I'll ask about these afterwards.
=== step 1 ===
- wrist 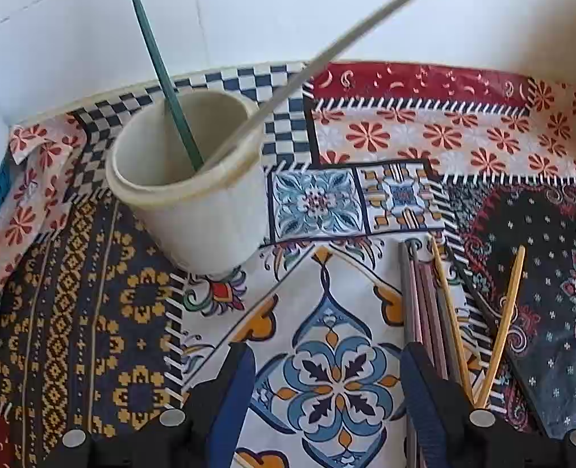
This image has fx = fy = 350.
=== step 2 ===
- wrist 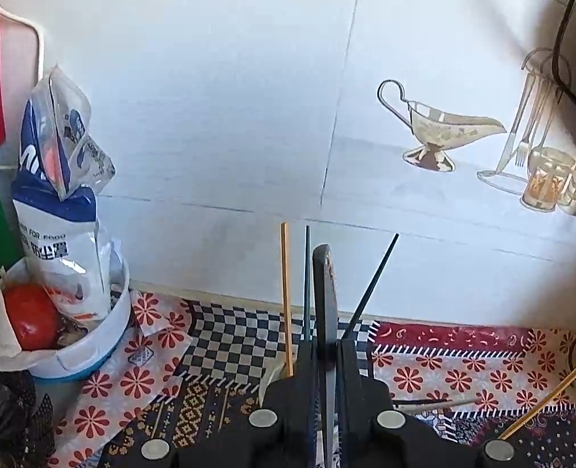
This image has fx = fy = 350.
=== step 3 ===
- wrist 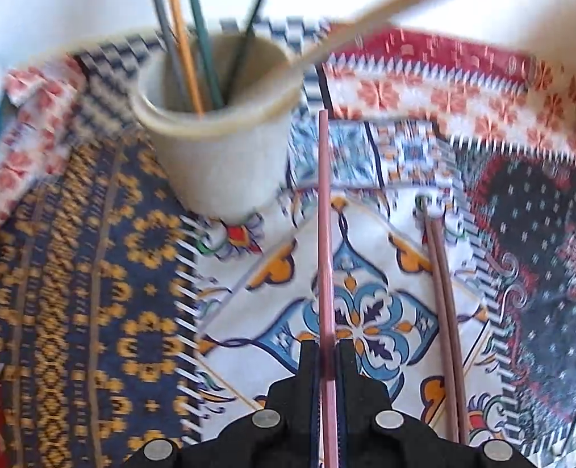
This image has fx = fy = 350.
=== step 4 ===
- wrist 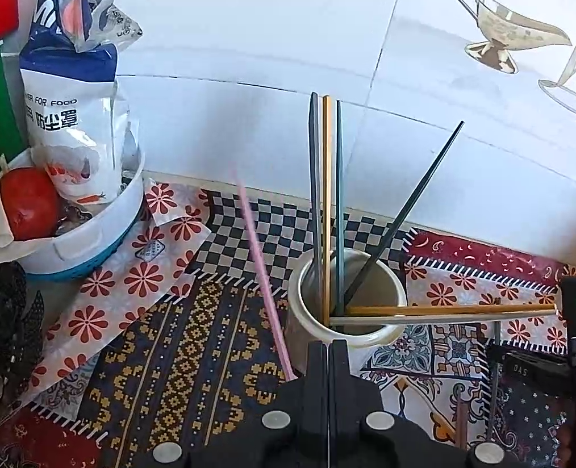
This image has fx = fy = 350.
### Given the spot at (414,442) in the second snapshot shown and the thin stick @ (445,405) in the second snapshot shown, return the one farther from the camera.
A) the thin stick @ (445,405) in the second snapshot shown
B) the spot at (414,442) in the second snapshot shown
A

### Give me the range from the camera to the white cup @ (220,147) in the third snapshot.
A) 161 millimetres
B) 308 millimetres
A

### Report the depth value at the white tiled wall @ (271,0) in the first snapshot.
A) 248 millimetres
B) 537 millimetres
A

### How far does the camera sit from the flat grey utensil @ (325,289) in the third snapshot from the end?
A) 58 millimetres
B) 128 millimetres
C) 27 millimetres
B

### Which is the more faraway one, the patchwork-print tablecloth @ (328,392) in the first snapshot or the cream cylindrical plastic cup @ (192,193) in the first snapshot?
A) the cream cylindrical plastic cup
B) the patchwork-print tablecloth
B

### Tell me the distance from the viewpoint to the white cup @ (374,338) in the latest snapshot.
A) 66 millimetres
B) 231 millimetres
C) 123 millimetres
B

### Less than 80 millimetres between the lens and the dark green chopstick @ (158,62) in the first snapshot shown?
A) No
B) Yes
A

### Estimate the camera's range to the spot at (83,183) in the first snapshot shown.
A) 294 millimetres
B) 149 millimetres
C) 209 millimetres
A

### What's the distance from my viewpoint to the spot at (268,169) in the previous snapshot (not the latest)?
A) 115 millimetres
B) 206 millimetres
B

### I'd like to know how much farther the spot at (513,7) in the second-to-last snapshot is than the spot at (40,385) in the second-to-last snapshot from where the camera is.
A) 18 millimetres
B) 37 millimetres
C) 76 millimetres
C

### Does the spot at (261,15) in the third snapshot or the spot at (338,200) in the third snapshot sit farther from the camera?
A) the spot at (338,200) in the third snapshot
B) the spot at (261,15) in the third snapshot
B

